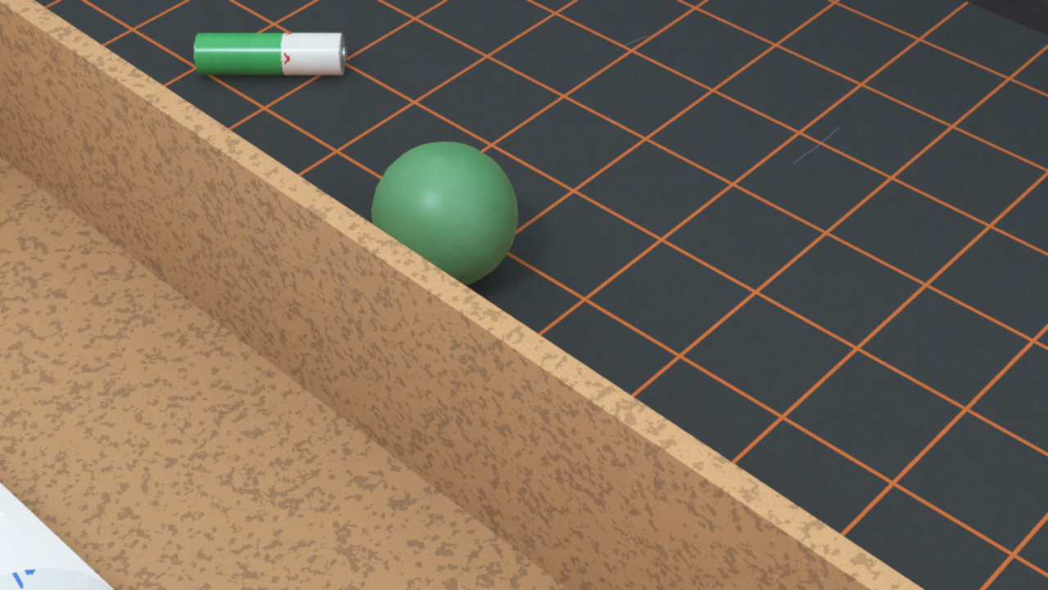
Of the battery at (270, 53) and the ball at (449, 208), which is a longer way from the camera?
Comparing the ball at (449, 208) and the battery at (270, 53), the more distant object is the battery.
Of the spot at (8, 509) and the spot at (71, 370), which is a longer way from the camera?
Comparing the spot at (71, 370) and the spot at (8, 509), the more distant object is the spot at (71, 370).
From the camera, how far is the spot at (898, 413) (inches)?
The spot at (898, 413) sits 18.4 inches from the camera.
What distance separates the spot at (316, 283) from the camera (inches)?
The camera's distance to the spot at (316, 283) comes out to 17.1 inches.
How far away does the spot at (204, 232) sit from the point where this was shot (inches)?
The camera depth at the spot at (204, 232) is 18.4 inches.
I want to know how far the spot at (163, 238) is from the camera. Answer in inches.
The spot at (163, 238) has a depth from the camera of 19.3 inches.
